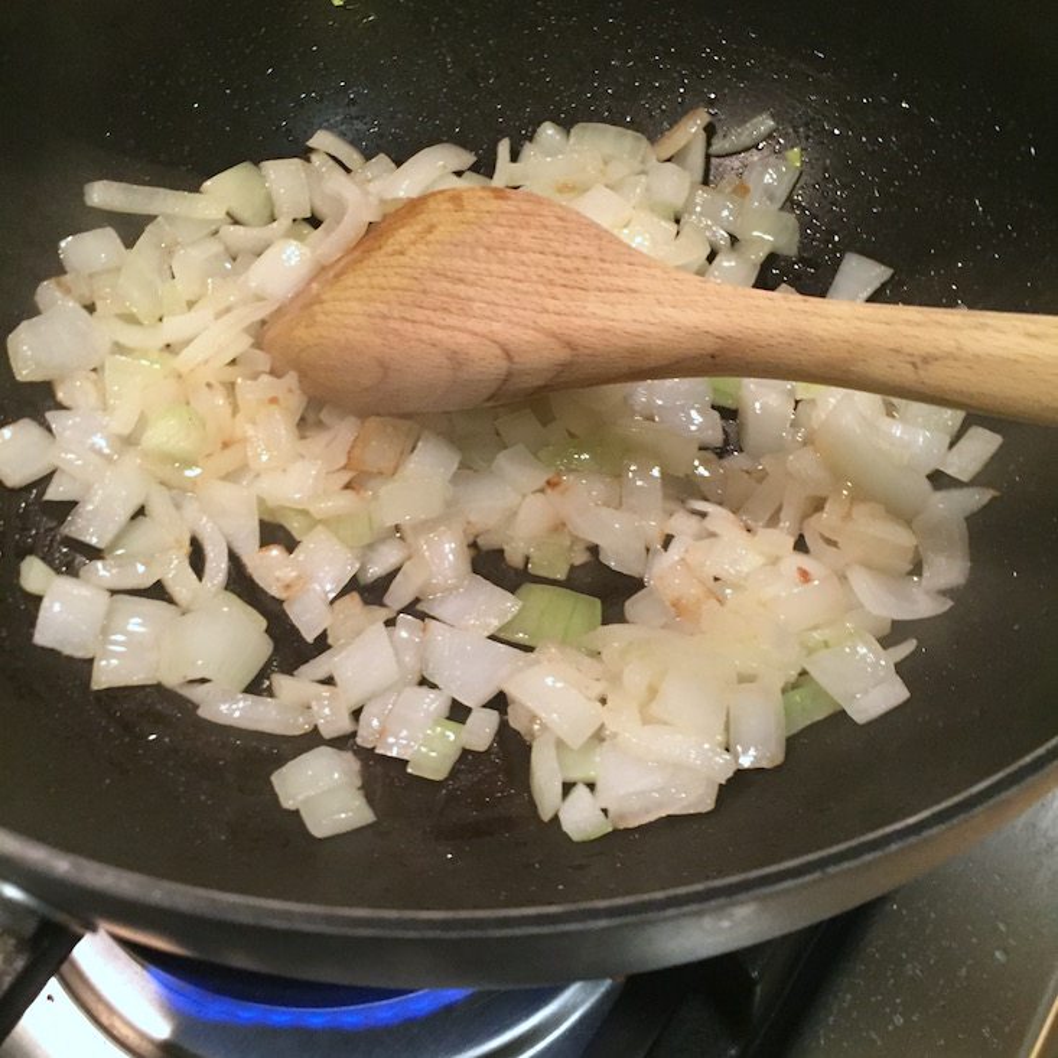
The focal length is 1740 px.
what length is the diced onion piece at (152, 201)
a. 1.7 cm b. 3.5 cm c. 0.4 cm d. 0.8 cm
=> b.
